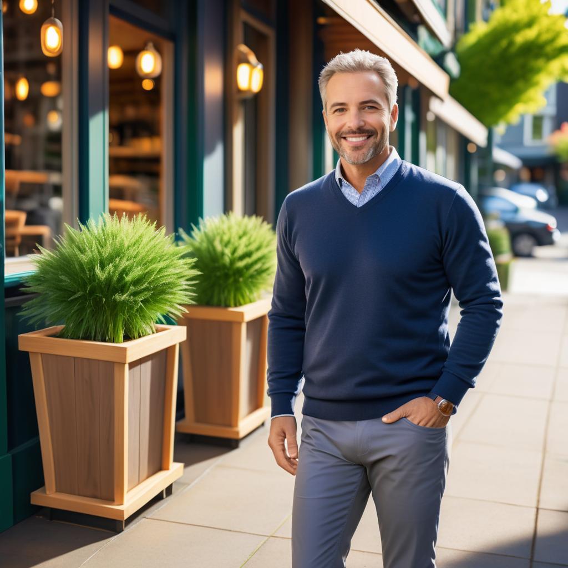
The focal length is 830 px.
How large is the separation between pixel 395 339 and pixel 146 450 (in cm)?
213

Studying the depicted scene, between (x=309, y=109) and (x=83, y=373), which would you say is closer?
(x=83, y=373)

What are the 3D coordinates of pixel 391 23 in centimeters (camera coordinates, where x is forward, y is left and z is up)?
(646, -84, 204)

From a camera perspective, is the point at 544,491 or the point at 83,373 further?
the point at 544,491

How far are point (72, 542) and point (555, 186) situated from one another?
186 ft

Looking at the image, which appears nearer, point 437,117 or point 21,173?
point 21,173

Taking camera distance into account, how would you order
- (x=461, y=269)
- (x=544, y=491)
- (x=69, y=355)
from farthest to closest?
(x=544, y=491) > (x=69, y=355) > (x=461, y=269)

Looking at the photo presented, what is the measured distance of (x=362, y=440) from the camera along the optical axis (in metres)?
2.34

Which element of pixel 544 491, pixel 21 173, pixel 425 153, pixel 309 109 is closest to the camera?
pixel 544 491

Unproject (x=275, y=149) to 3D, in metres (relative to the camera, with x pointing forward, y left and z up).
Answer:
(7.88, 0.08, 1.28)

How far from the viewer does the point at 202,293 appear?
5.14 meters

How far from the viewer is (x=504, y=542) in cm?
384

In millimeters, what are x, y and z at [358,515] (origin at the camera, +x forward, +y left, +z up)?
(2416, -216, -675)

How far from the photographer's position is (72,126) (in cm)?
473

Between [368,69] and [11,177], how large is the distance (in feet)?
26.4

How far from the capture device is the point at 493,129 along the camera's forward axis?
20547 millimetres

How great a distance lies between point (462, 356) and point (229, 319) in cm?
287

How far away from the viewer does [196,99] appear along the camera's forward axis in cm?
588

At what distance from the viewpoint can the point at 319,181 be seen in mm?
2555

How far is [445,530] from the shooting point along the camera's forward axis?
398 cm

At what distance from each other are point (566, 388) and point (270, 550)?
4237 millimetres

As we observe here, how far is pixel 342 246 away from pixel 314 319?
256mm

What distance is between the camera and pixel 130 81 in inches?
419
